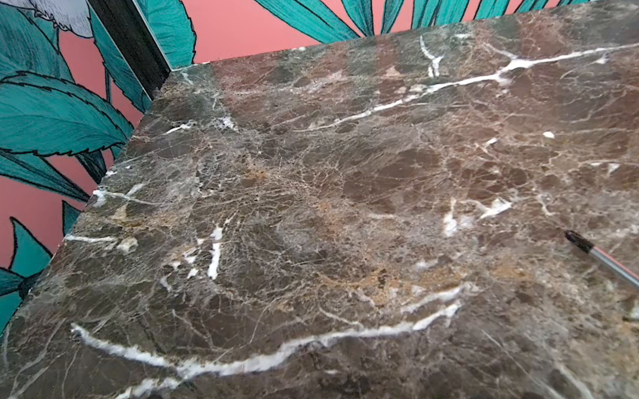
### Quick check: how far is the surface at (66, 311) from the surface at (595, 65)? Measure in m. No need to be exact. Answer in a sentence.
Measured in 3D, the distance from the surface at (66, 311) to the surface at (595, 65) is 0.41 metres.

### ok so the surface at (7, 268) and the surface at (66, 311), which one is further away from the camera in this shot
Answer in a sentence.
Checking the surface at (7, 268) against the surface at (66, 311), the farther from the camera turns out to be the surface at (7, 268).

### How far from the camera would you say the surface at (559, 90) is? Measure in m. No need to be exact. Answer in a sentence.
The surface at (559, 90) is at a depth of 0.25 metres.

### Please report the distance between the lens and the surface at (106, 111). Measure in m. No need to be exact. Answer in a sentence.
The camera is separated from the surface at (106, 111) by 0.42 metres.

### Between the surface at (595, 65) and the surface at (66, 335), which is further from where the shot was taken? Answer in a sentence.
Between the surface at (595, 65) and the surface at (66, 335), the one that lies farther from the camera is the surface at (595, 65).

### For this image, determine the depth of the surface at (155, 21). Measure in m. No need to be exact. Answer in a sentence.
The surface at (155, 21) lies at roughly 0.44 metres from the camera.

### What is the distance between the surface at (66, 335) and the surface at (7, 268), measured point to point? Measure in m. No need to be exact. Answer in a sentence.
A straight line from the surface at (66, 335) to the surface at (7, 268) would be 0.13 metres long.

